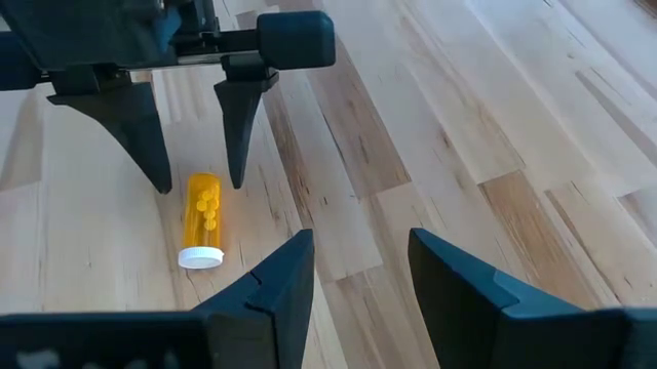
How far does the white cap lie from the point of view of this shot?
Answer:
approx. 20.5 centimeters
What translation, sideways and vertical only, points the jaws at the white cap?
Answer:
left: 9.6 centimeters, then down: 5.9 centimeters
